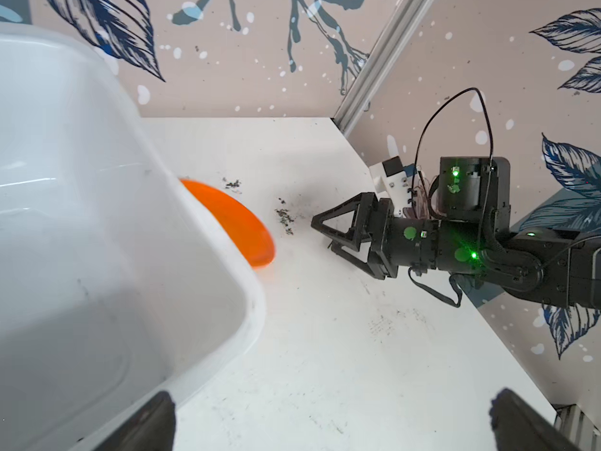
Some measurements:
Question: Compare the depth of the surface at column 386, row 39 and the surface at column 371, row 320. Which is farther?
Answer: surface at column 386, row 39

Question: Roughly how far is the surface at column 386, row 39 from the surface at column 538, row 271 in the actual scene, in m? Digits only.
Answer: 0.566

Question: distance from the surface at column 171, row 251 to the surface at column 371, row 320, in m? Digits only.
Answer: 0.298

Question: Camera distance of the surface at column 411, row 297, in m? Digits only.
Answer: 0.530

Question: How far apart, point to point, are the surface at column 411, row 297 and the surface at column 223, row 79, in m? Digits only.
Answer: 0.466

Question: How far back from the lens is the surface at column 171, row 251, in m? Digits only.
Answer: 0.290

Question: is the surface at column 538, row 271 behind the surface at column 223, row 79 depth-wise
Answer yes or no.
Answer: no

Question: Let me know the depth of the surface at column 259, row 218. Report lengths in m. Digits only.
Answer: 0.485

